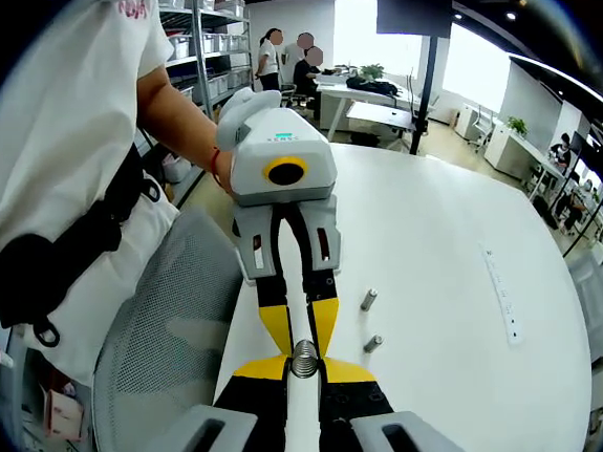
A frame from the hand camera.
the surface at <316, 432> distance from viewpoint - 211 mm.
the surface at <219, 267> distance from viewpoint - 378 mm.
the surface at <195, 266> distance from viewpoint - 338 mm.
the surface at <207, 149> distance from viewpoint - 244 mm.
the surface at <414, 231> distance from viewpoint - 487 mm.
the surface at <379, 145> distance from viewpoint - 2356 mm.
